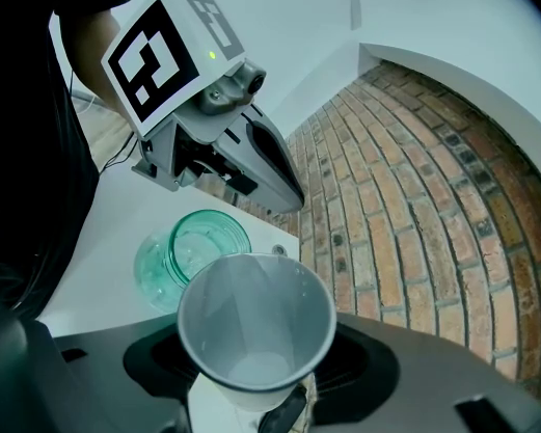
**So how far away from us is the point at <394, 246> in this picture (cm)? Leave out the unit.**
31.9

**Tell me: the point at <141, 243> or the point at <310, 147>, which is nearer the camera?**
point at <141, 243>

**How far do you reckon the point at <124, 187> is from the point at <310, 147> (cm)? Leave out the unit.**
79.1

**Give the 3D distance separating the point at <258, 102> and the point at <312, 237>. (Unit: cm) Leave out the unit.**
97.2

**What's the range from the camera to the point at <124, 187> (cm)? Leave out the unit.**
26.1

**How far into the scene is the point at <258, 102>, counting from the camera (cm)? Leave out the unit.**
95.7

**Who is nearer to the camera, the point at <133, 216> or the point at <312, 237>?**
point at <133, 216>

